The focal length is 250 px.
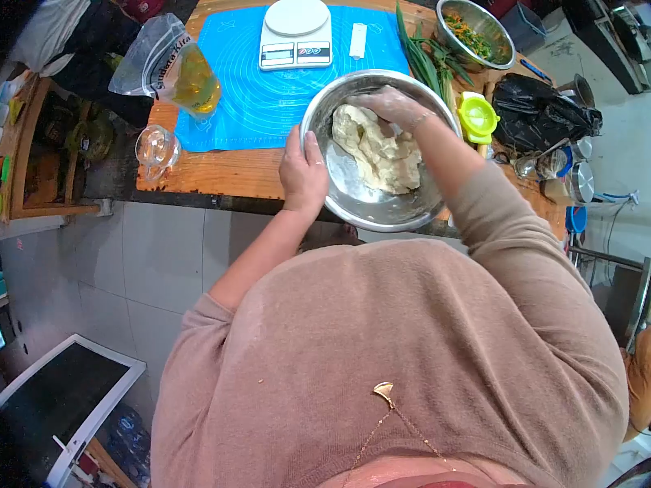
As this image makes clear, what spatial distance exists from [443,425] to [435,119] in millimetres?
352

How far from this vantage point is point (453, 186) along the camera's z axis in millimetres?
276

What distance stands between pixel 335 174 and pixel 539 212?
1.914ft

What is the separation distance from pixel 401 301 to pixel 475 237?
5.41 inches

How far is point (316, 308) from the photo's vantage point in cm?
21.1

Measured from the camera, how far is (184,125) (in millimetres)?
417

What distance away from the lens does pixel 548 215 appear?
0.50 m

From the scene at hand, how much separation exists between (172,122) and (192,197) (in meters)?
0.68

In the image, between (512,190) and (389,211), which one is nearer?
(512,190)

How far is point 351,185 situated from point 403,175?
0.10 metres

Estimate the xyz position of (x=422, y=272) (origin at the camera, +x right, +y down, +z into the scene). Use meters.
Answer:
(0.085, 0.026, 0.207)

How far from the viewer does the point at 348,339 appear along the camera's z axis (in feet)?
0.65

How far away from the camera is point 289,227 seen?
1.041 ft

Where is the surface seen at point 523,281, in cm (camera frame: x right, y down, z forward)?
(17.0, 3.4, 16.5)

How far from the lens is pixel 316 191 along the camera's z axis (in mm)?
325

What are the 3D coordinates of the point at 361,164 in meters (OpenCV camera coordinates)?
(0.067, -0.151, 0.453)

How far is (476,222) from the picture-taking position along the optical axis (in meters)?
0.26

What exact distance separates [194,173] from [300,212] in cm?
27.7

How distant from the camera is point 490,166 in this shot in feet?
0.82
